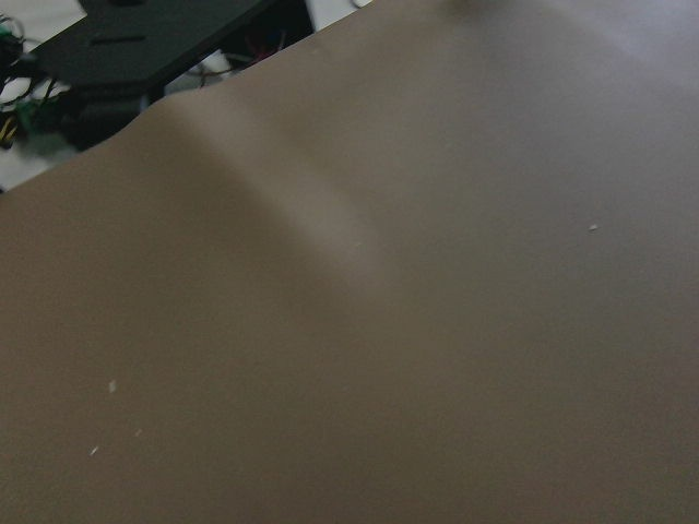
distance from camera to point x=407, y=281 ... 330 mm.
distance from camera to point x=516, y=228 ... 337 mm.
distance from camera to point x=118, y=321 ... 337 mm.
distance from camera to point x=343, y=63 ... 410 mm.
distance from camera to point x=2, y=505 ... 297 mm.
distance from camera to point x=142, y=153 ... 394 mm.
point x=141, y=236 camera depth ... 363 mm.
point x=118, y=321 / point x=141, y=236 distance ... 63 mm.
